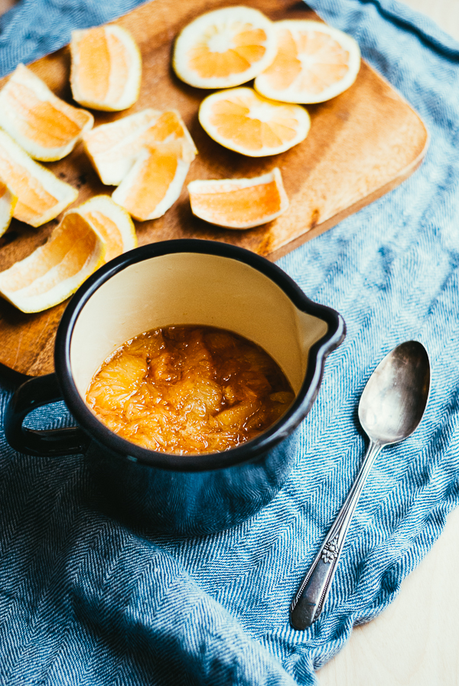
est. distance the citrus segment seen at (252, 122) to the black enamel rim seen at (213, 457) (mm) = 250
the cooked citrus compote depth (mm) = 387
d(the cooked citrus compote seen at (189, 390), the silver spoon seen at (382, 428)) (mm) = 103
